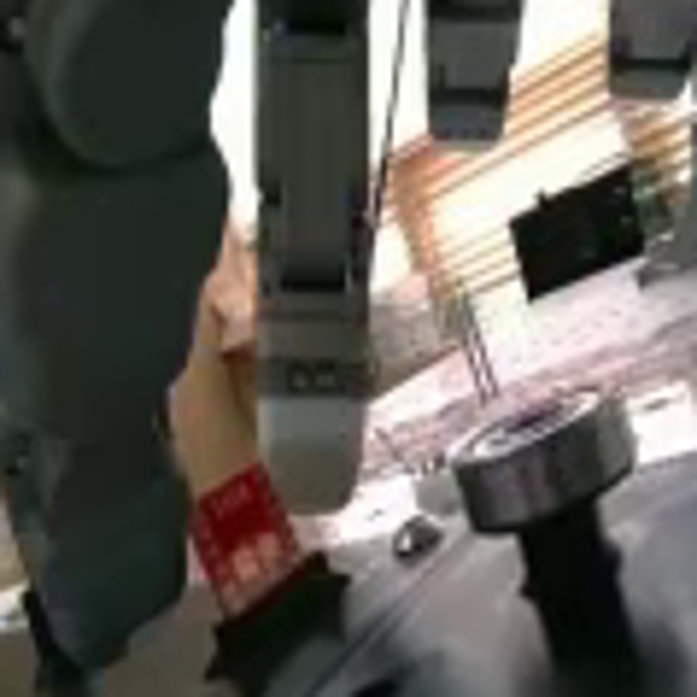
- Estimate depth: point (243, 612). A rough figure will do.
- 14 centimeters
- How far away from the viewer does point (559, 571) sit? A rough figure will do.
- 10 centimeters
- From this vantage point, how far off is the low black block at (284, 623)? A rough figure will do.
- 14 centimeters
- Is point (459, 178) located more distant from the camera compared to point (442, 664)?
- yes
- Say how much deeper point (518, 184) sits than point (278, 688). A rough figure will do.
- 265 centimeters
